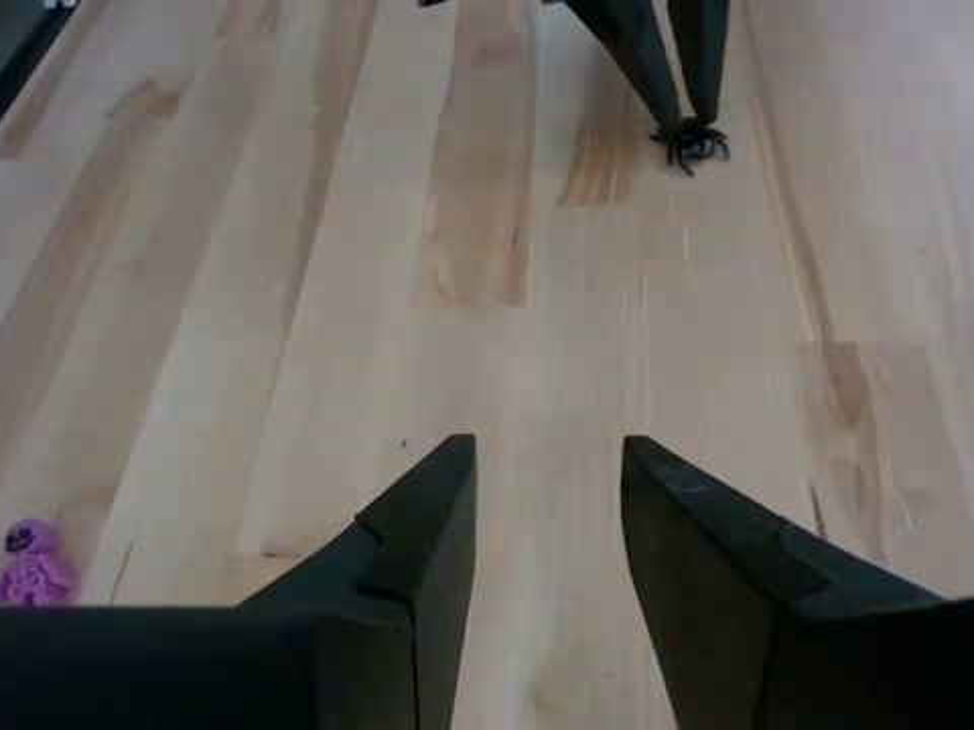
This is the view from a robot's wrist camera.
### The small black spider at [694, 140] right of the gripper?
yes

### How far forward along the gripper's axis does the small black spider at [694, 140] sit relative to the gripper's fingertips, in inches?
7.5

